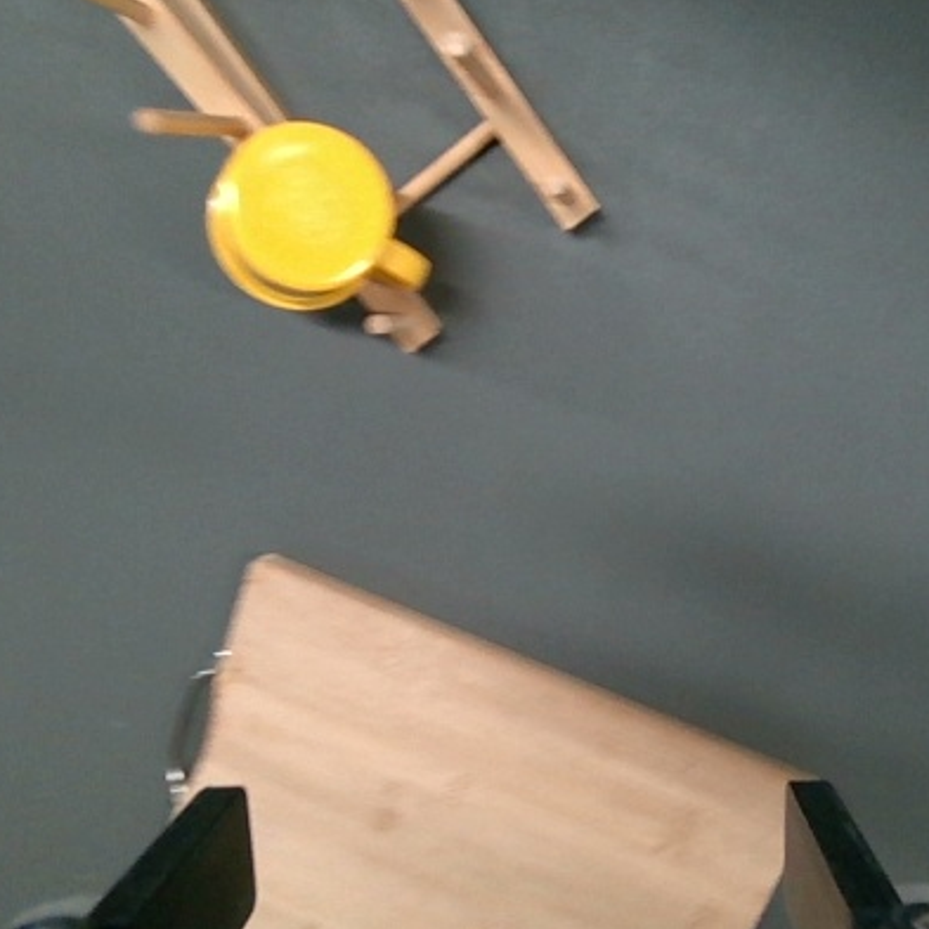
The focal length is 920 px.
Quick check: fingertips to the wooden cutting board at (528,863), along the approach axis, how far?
About 33.5 cm.
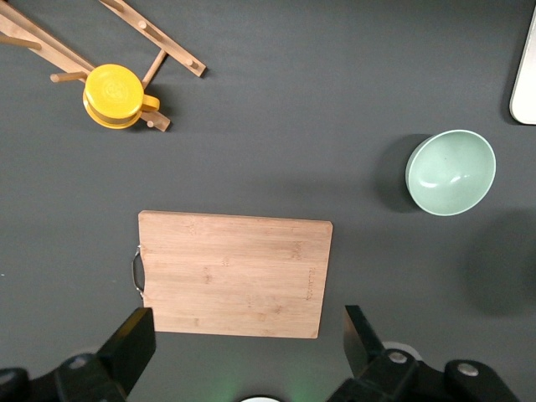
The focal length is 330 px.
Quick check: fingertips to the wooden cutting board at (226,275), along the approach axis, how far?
About 40.9 cm.
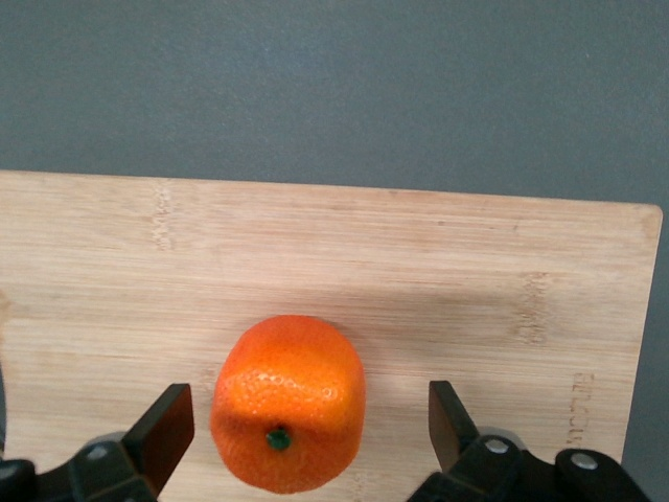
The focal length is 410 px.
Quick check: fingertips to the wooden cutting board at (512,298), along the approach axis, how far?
About 3.5 cm.
